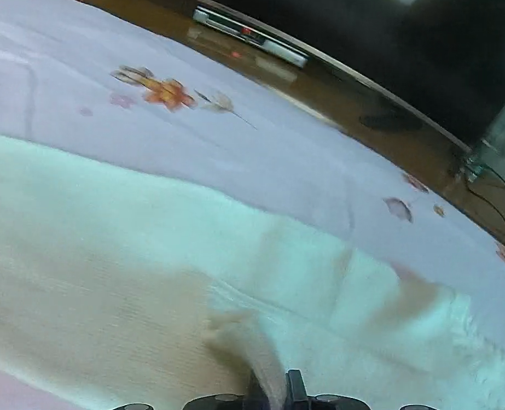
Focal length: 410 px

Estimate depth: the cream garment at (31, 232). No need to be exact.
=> About 17 centimeters.
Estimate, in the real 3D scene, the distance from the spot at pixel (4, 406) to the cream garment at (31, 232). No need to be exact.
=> About 8 centimeters.
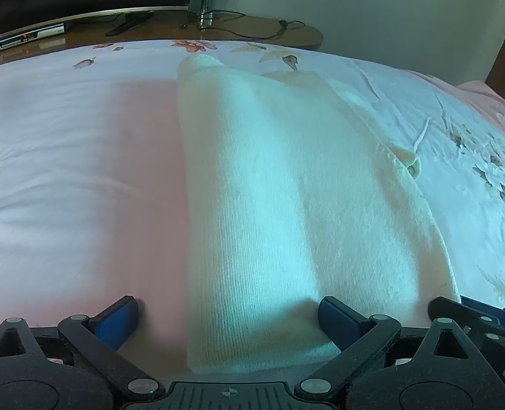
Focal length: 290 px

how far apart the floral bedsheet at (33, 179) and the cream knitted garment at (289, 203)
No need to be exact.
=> About 19 centimeters.
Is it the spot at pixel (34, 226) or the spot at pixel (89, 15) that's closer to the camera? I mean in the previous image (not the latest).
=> The spot at pixel (34, 226).
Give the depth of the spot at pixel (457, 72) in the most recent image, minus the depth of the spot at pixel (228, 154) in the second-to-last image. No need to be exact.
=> 100 centimeters.
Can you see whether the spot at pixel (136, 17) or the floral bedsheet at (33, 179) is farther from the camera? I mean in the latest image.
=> The spot at pixel (136, 17).
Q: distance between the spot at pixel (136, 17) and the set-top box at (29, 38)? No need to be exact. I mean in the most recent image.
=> About 37 centimeters.
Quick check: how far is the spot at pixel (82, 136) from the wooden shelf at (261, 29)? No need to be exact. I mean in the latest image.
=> About 83 centimeters.
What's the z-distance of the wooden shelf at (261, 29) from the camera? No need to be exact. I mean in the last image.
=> About 85 centimeters.
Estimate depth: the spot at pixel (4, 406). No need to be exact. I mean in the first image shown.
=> About 11 centimeters.
